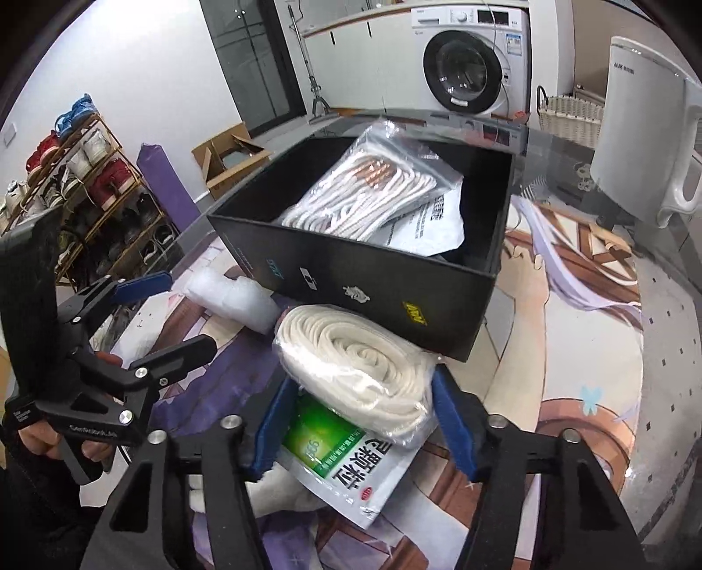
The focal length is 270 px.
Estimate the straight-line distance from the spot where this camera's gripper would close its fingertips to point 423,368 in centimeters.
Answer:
3.1

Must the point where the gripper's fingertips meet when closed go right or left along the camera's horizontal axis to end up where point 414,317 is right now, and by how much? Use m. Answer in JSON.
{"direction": "right", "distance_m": 0.024}

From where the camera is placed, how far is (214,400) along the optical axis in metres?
0.155

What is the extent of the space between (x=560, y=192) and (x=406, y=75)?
157.5 cm

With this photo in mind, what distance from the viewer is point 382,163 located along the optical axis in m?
0.157

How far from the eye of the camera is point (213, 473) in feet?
0.166

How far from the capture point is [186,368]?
0.118m

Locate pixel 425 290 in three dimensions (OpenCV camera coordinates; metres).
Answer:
(0.025, -0.006, 0.109)

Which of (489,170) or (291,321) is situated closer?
(291,321)

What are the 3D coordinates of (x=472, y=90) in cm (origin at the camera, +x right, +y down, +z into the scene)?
(53.3, -104.6, 93.1)

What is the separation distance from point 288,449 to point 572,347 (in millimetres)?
170

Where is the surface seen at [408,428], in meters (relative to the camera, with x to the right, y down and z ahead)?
(0.017, 0.048, 0.094)

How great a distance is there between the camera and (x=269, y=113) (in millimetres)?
1748

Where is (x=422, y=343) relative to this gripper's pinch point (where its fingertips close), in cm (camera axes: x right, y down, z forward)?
(3.2, -1.4, 1.9)

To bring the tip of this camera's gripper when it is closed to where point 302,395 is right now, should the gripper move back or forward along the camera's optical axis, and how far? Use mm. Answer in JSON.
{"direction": "back", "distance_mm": 19}

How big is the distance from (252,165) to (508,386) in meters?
1.247

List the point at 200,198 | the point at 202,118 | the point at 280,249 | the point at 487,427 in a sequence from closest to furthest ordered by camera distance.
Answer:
1. the point at 487,427
2. the point at 280,249
3. the point at 202,118
4. the point at 200,198

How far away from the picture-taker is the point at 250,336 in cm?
18.1

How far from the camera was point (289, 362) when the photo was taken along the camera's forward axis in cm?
10.3

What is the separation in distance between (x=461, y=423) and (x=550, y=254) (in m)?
0.172

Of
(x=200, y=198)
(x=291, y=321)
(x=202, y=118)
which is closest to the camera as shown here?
(x=291, y=321)

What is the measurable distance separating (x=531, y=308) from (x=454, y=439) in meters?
0.117

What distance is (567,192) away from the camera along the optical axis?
238 millimetres

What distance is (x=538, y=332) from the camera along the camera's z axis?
14.3 centimetres

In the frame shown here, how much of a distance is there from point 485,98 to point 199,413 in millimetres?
1400

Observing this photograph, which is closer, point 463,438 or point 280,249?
point 463,438

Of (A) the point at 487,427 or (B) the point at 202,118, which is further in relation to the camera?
(B) the point at 202,118
